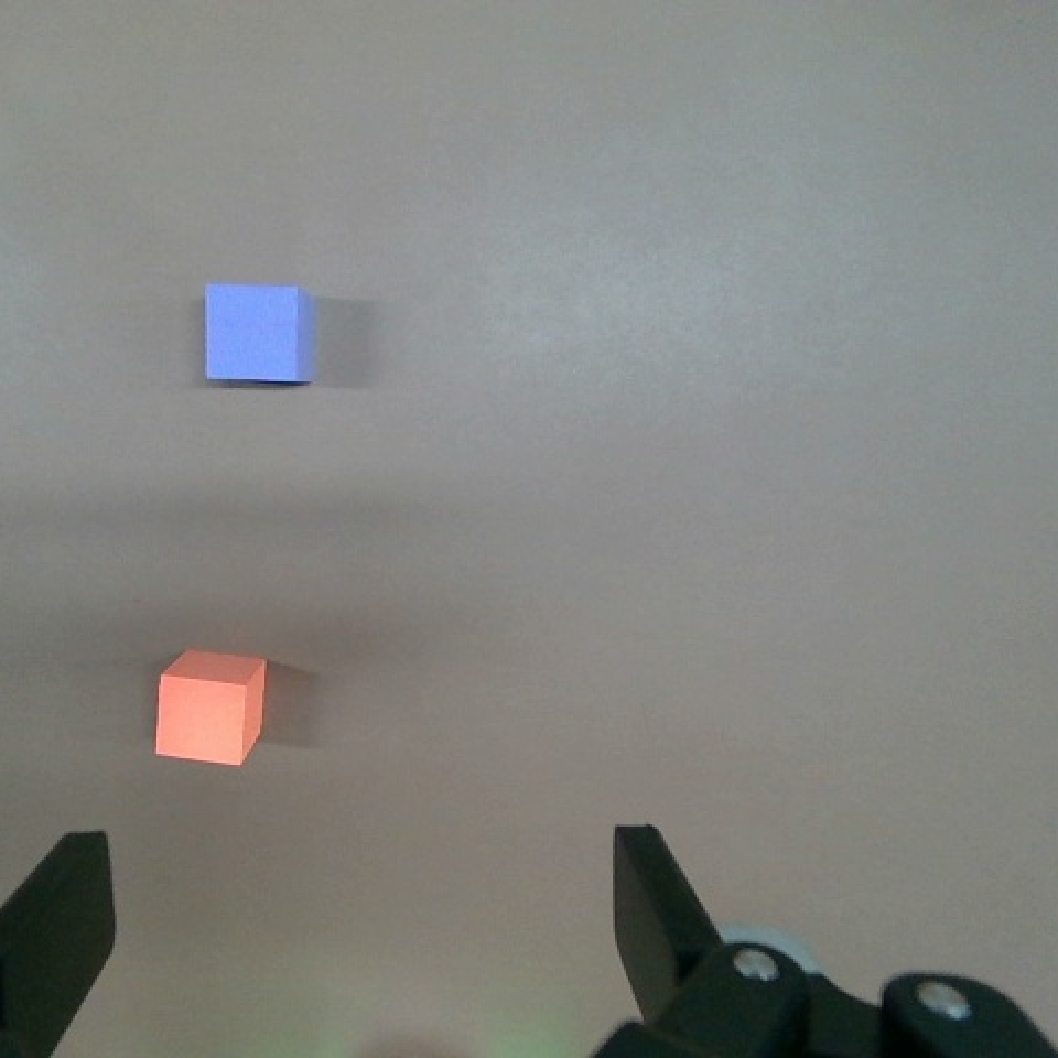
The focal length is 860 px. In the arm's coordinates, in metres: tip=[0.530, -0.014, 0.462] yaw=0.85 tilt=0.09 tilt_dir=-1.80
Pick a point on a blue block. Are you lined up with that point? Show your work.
Blue block: pixel (261, 329)
Spot straight below the gripper: (450, 513)
Gap right in the image ≈ -0.117 m
Gap up in the image ≈ 0.127 m
Image right, in the arm's axes = (cos(yaw), sin(yaw)) = (cos(0.85), sin(0.85)) = (0.660, 0.751)
Image up, in the arm's axes = (-sin(yaw), cos(yaw)) = (-0.751, 0.660)
Move = gap right × image right + gap up × image up = -0.117 × (0.660, 0.751) + 0.127 × (-0.751, 0.660) = (-0.173, -0.004) m
Target = tip + move = (0.530, -0.014) + (-0.173, -0.004) = (0.357, -0.018) m
Length of the move = √((-0.173)² + (-0.004)²) = 0.173 m
Lined up (within 0.02 m)? 0.173 ≥ 0.02, so no
